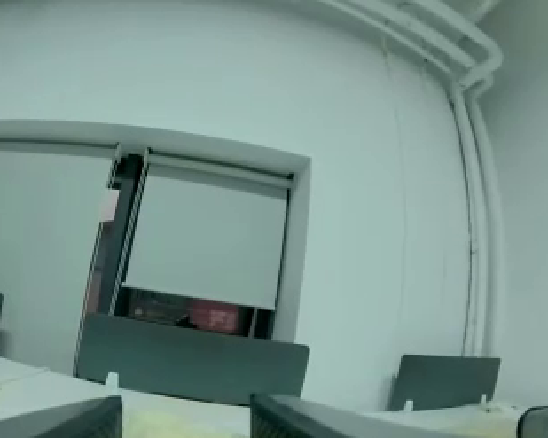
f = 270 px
Input: Let me know the depth of point (206,114).
Output: approx. 1115 mm
Input: How far is point (2,325) from me, looking through this camera?
Output: approx. 683 mm
Input: Tell me how far into the scene point (305,206) sits, measured from the camera.
Output: approx. 1175 mm
Input: Distance of point (199,133) from the lens?
Output: approx. 1077 mm
Input: Tell me the distance from the viewpoint to point (323,273).
Output: approx. 1085 mm
Input: Could you estimate how far point (162,243) is from the camera?
Output: approx. 1076 mm
